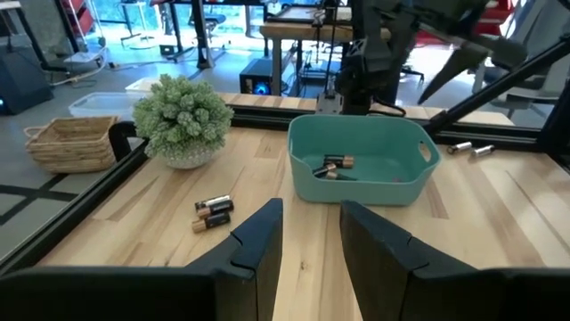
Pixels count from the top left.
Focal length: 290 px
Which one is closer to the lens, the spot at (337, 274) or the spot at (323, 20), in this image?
The spot at (337, 274)
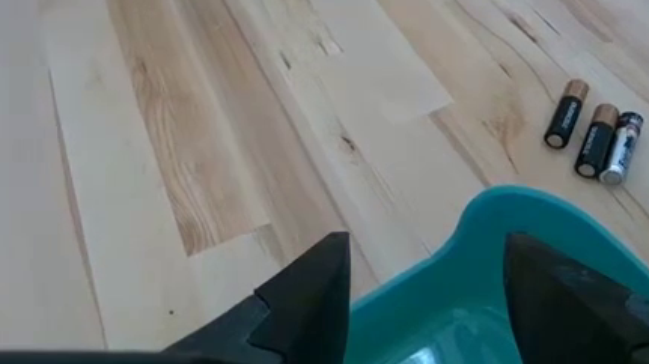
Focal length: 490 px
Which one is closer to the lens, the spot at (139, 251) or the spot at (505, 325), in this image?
The spot at (505, 325)
